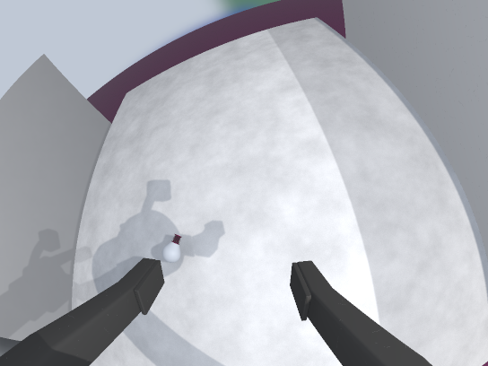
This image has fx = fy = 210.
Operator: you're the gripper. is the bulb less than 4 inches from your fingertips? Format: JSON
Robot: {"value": false}
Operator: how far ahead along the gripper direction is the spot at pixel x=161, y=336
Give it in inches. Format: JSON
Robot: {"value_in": 3.6}
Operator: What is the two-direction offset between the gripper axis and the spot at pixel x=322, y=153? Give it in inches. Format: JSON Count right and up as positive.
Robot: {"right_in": 4.6, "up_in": 2.3}
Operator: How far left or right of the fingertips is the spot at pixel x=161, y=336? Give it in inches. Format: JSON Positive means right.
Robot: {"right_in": -4.1}
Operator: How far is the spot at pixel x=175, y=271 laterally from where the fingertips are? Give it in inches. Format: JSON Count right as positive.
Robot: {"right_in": -3.3}
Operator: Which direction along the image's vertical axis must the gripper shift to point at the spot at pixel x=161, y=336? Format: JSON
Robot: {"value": "down"}
